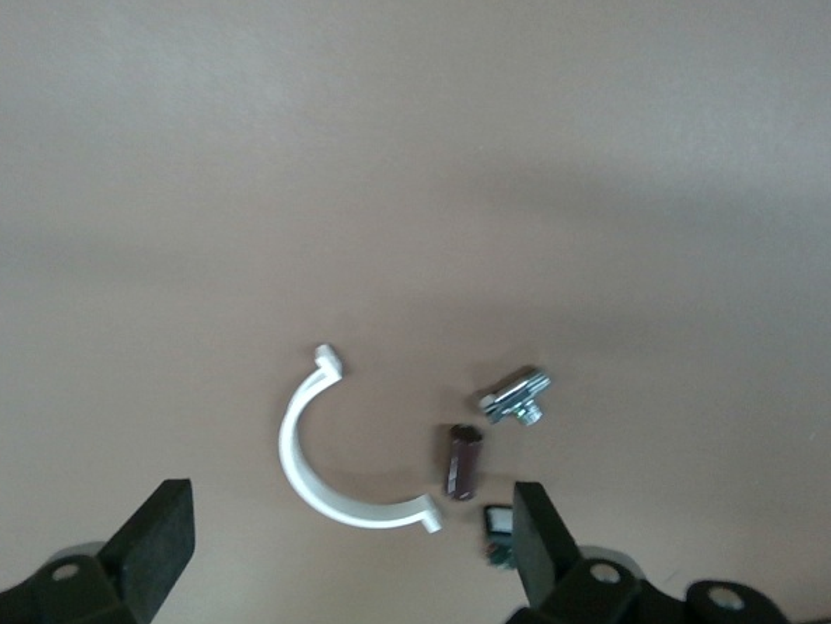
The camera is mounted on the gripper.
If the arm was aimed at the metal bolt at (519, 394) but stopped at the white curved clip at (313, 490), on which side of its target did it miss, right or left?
Left.
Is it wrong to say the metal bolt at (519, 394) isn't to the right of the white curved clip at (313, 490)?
Yes.
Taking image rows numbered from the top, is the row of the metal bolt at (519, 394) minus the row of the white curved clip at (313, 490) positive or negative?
Negative.
